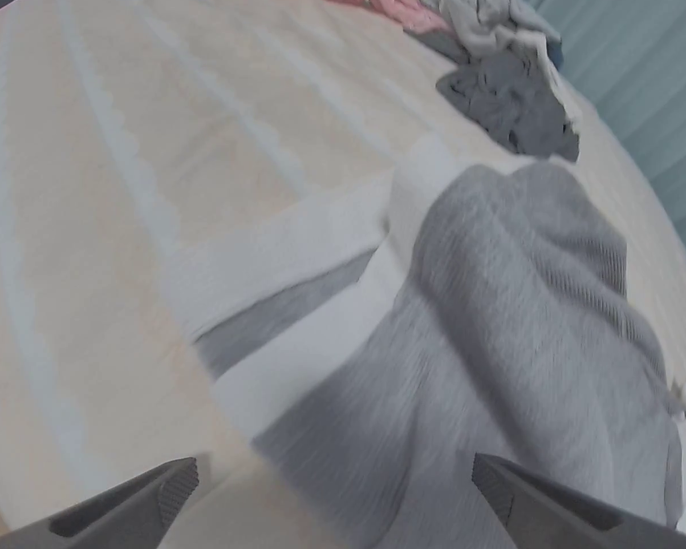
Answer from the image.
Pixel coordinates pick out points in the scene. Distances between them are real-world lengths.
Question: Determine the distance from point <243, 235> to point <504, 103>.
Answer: I'd say 0.288 m.

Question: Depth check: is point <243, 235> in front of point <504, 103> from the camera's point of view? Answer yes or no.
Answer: yes

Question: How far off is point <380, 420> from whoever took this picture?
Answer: It's roughly 0.108 m from the lens.

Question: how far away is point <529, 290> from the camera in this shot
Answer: Close to 0.102 m.

